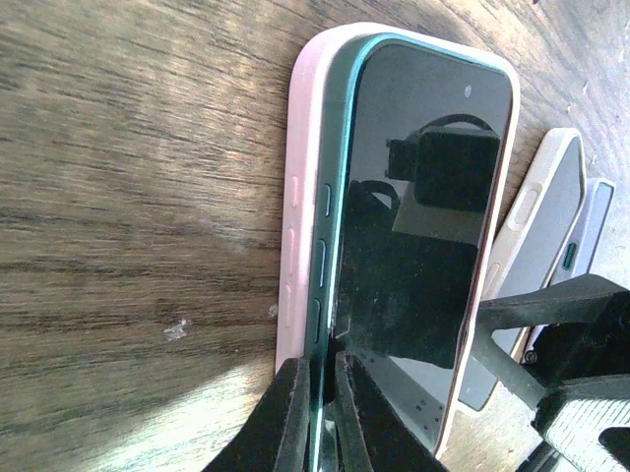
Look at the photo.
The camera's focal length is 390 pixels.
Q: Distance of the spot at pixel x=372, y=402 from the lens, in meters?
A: 0.067 m, roughly.
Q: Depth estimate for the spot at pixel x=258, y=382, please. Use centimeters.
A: About 10.4 cm from the camera.
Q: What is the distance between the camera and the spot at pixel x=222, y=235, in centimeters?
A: The camera is 8.4 cm from the spot at pixel x=222, y=235.
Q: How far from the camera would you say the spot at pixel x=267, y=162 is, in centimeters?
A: Its depth is about 8.6 cm.
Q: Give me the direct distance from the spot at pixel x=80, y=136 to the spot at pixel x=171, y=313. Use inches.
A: Best guess: 1.5 in.
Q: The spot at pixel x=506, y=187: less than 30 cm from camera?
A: yes
